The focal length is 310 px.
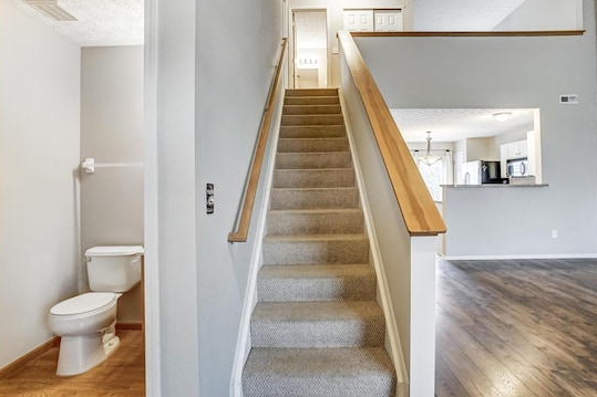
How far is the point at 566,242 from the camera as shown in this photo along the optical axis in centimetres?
461

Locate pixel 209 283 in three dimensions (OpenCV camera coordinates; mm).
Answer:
(-351, 341, 1255)

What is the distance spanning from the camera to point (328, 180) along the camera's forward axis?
9.63 feet

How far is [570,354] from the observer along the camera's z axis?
196 cm

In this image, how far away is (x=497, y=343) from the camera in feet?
7.02

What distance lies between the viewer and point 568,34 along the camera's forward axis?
4.51 metres

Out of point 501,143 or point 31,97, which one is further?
point 501,143

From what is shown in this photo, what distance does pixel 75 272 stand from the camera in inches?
104

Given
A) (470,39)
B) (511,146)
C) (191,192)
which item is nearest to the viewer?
(191,192)

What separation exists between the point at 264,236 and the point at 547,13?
6.66 m

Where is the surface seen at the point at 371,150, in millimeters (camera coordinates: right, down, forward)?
(531, -343, 2213)

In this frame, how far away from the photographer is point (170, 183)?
1.11 m

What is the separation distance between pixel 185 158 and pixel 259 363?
1170 mm

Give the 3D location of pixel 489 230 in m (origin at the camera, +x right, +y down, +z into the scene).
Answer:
(2.97, 0.50, 4.72)

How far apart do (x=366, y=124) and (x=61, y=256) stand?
262cm

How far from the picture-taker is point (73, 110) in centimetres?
265

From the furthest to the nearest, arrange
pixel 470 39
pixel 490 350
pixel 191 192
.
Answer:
pixel 470 39, pixel 490 350, pixel 191 192

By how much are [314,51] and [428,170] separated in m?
4.99

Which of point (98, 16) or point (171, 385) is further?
point (98, 16)

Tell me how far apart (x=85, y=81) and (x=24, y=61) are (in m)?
0.44

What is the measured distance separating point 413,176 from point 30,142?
264cm

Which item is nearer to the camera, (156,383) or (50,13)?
(156,383)

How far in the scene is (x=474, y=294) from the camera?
3133mm
